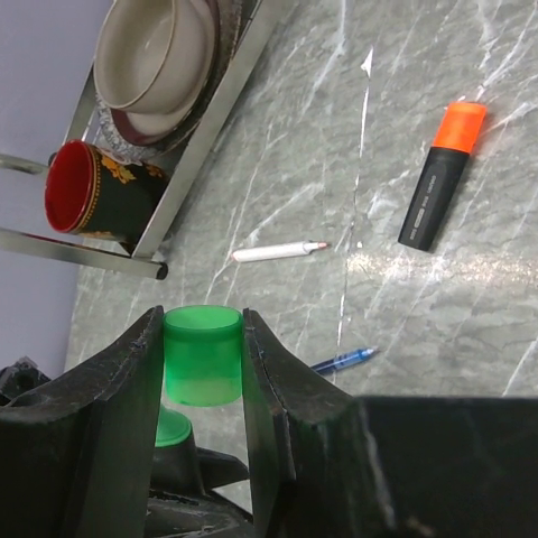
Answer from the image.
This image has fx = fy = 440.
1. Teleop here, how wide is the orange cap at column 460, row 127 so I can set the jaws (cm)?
2.6 cm.
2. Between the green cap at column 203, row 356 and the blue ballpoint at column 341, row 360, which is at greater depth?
The blue ballpoint.
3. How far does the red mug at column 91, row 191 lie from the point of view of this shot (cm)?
45.2 cm.
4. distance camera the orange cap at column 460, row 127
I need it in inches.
11.9 in.
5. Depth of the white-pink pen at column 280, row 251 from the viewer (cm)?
41.7 cm.
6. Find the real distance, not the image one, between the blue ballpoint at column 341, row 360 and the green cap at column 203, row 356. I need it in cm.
24.2 cm.
